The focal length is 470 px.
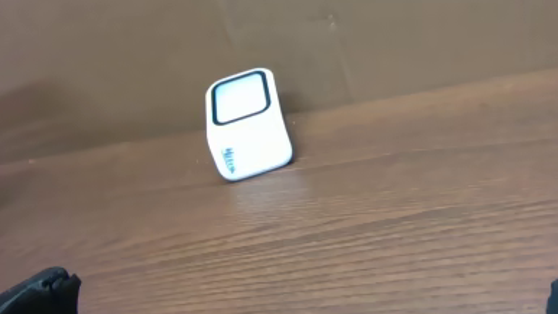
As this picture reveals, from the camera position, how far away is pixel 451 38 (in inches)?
21.98

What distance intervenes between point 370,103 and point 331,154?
127 millimetres

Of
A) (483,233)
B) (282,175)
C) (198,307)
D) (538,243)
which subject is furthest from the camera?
(282,175)

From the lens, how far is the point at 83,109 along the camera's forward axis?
82.1 centimetres

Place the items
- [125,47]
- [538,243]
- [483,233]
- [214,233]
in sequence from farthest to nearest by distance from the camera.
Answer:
[125,47], [214,233], [483,233], [538,243]

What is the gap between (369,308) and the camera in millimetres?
330

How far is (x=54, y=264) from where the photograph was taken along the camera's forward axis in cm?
53.8

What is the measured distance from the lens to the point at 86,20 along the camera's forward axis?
2.367 feet

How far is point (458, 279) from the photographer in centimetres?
32.2

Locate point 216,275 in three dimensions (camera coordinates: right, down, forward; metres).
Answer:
(-0.053, 0.102, 0.423)

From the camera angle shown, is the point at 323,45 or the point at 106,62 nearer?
the point at 323,45

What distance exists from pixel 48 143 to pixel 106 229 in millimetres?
409

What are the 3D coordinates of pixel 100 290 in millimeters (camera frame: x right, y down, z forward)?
(-165, 124, 466)

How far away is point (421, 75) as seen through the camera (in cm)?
59.7

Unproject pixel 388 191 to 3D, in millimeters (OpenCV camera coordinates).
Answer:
(104, 33, 439)

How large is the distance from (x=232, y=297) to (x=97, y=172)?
1.389ft

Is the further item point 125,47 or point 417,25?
point 125,47

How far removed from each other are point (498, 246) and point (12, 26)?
30.69 inches

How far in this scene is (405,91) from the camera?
615mm

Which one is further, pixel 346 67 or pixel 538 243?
pixel 346 67

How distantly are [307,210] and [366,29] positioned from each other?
0.868ft

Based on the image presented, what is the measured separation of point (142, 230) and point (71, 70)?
378mm

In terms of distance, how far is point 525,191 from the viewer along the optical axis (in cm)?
37.2
